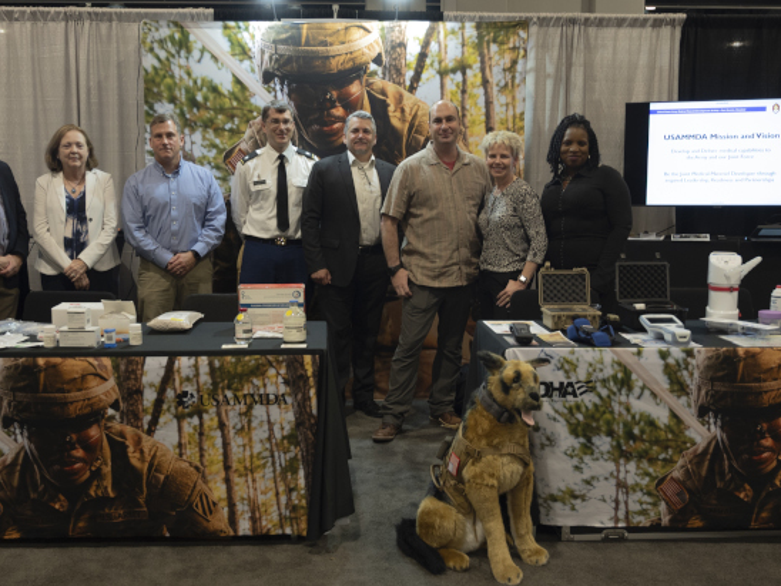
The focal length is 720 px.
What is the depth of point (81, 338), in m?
2.488
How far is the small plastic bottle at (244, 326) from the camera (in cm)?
259.0
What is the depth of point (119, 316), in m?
2.615
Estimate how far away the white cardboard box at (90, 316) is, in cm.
252.1
